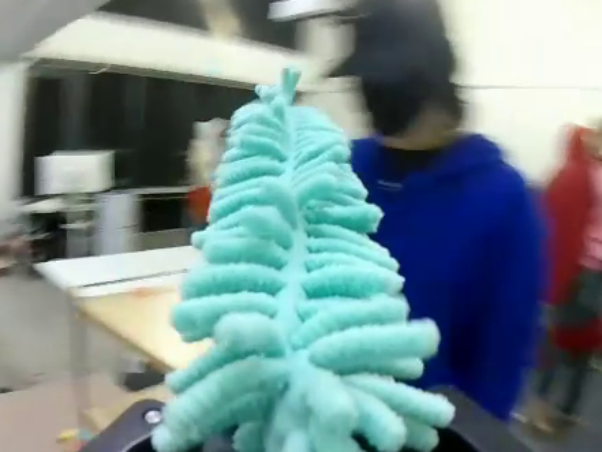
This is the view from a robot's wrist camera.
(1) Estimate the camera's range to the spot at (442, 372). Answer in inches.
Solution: Approx. 28.4 inches.
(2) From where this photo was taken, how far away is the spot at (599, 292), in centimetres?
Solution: Approx. 199.4 centimetres.
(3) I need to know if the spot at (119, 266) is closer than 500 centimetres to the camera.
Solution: Yes.
